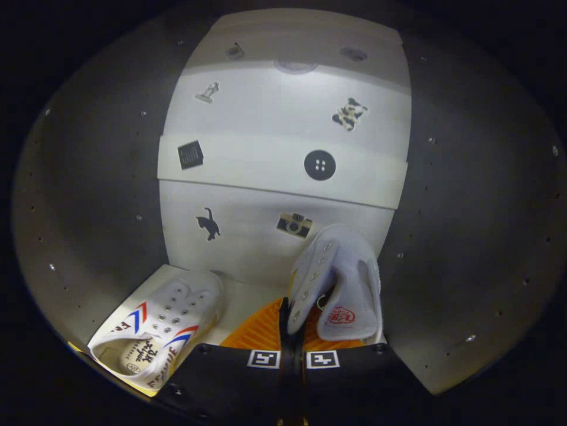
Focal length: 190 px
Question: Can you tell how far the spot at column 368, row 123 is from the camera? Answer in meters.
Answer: 0.198 m

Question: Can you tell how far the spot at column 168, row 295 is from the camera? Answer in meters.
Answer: 0.181 m

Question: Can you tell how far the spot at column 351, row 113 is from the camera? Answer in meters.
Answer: 0.197 m

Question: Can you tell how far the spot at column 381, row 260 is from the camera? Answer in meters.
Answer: 0.239 m

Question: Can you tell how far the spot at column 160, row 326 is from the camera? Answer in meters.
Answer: 0.131 m

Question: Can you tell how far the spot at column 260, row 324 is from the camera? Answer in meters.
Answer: 0.098 m

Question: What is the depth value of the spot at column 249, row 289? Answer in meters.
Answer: 0.267 m

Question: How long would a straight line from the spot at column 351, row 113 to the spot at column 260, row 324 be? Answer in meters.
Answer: 0.257 m

